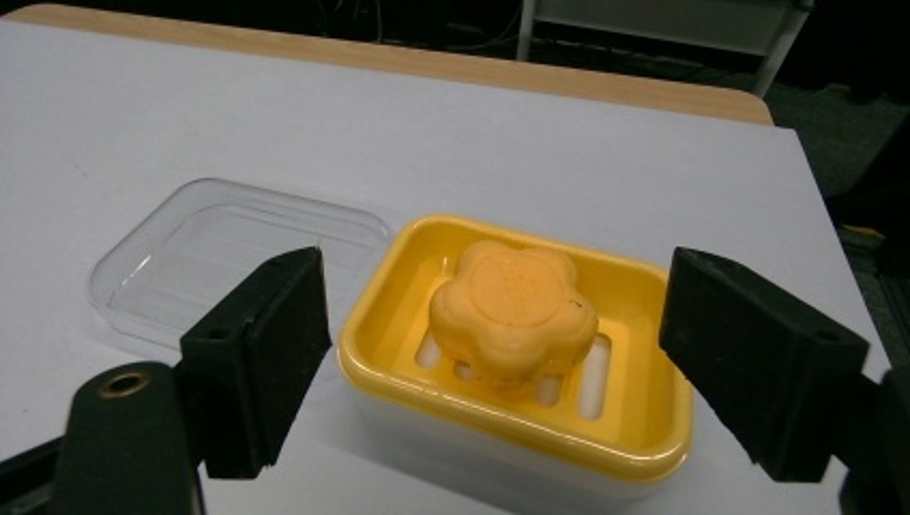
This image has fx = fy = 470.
What's the actual width across the flower-shaped orange soap near (514,318)? No need to be exact.
Answer:
57 mm.
Find the distance between the deeper yellow tray near (436,237) and the camera. No need to be exact.
Answer:
222 mm.
The flower-shaped orange soap near (514,318) and the lid near (226,224): which of them is farther from the lens?
Answer:
The lid.
